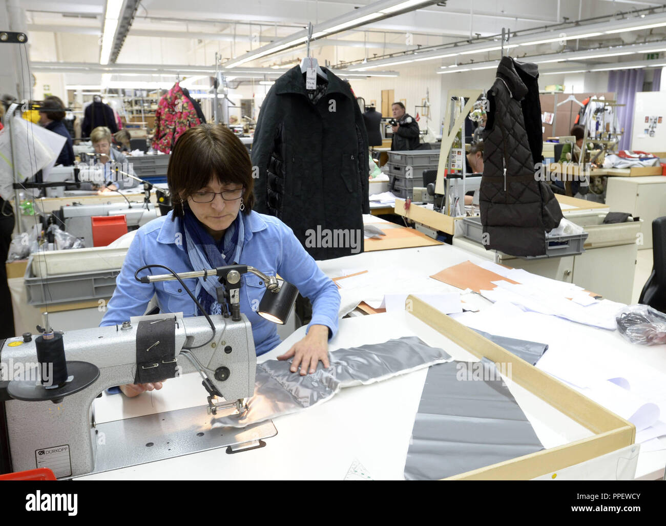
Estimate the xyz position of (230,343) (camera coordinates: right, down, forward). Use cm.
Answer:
(-23, 18, 121)

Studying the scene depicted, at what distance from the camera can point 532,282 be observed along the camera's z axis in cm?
237

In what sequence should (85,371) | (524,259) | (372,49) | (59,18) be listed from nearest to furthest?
(85,371), (524,259), (59,18), (372,49)

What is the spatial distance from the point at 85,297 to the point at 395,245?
1.70 metres

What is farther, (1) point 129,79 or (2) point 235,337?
(1) point 129,79

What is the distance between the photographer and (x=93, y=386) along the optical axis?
3.45ft

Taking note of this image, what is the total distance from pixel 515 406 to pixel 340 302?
29.5 inches

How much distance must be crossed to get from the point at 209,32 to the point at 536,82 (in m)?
12.1

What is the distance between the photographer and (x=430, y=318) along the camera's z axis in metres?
1.81

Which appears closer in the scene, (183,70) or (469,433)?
(469,433)

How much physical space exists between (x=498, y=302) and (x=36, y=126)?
1879 mm

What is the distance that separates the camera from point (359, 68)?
1084cm

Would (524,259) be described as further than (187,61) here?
No

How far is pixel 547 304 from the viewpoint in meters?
2.08

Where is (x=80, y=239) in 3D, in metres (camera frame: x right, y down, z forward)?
(-1.30, -0.12, 2.75)

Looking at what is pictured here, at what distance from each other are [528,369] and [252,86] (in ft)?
56.1

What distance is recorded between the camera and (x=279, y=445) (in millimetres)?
1151

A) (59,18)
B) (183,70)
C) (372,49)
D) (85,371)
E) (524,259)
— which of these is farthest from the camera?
(372,49)

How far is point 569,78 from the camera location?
13602mm

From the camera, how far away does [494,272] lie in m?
2.57

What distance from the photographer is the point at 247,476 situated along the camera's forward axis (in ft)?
3.45

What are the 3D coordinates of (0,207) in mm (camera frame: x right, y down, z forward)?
(-1180, -198, 1898)

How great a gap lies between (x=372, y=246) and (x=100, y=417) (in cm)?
214
